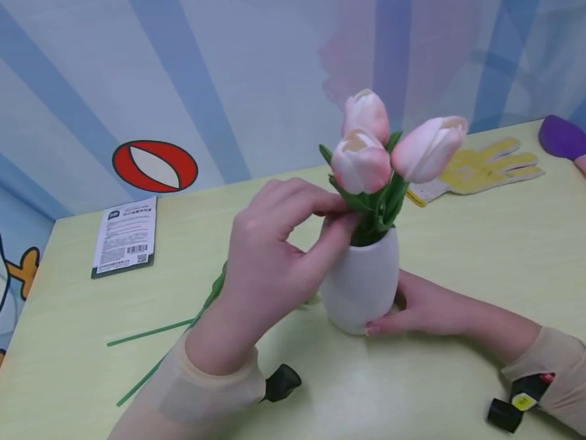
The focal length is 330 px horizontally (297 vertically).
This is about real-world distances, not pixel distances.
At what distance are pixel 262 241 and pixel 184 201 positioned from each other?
458 mm

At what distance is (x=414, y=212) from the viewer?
54.4 cm

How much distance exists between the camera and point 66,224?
0.658 metres

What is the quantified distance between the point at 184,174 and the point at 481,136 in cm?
55.8

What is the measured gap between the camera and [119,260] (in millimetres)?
569

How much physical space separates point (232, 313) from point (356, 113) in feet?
0.582

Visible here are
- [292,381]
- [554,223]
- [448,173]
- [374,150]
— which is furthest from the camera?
[448,173]

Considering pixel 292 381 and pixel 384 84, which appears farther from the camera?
pixel 384 84

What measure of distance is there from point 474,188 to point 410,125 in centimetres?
15.9

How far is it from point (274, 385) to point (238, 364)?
0.060 meters

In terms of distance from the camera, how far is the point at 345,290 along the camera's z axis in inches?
12.29

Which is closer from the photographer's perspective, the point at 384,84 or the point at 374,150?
the point at 374,150

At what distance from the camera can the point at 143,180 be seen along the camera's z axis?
619 millimetres

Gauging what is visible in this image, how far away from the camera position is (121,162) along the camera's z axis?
1.892 ft

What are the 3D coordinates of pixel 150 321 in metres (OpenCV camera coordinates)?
(-0.214, 0.168, 0.497)

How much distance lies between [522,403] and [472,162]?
0.409 m

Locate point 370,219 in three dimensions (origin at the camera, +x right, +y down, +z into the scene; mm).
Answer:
(60, -1, 260)

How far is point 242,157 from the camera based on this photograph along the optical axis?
0.610m

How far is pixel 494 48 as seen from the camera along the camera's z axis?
0.520 metres

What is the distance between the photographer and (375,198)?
0.255 meters

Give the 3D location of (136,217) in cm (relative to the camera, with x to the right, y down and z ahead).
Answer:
(-29.5, -0.5, 62.5)

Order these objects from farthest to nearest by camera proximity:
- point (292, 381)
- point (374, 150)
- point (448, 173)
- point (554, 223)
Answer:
point (448, 173) > point (554, 223) > point (292, 381) > point (374, 150)
